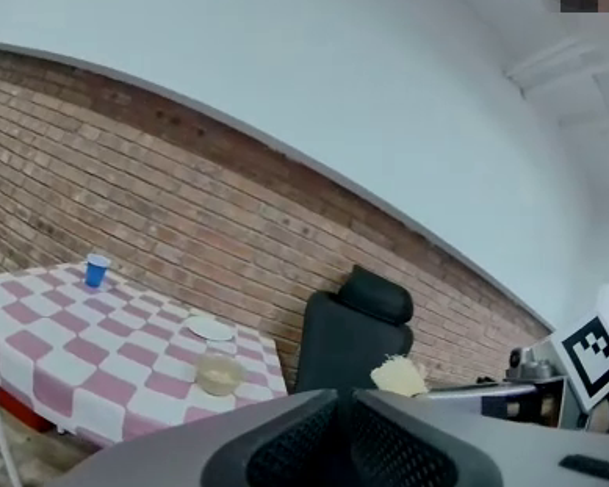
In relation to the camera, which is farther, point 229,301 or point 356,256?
point 356,256

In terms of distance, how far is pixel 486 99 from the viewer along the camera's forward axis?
3.495ft

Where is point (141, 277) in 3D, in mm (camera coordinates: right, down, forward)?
(-627, 115, 841)

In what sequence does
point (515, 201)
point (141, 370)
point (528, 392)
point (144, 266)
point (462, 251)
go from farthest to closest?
point (515, 201) > point (462, 251) > point (144, 266) > point (141, 370) > point (528, 392)

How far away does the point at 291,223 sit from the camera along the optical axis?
96.9 centimetres

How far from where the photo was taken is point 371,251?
3.425 ft

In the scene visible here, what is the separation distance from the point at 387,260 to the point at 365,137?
0.551 meters

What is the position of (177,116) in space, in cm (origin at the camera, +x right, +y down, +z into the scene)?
(-51.2, -50.9, 88.0)

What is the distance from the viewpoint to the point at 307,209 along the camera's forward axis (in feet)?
3.229

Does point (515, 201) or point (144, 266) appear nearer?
point (144, 266)

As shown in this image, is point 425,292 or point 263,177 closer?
point 263,177

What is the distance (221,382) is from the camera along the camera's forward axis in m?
0.431

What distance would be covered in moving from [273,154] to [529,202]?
157.2 centimetres

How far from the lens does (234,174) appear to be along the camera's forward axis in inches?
36.42

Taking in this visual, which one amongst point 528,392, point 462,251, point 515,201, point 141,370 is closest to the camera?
point 528,392

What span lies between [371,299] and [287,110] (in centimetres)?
78.4

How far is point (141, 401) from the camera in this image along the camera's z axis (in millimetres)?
320

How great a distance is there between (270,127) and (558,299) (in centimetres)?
238.0

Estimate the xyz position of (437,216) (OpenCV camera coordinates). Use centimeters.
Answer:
(58.6, -13.2, 96.0)

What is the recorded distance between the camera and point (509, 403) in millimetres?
112

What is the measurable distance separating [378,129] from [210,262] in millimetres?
839

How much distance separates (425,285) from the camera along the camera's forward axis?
1.107 metres

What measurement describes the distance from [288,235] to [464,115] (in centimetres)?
109.4
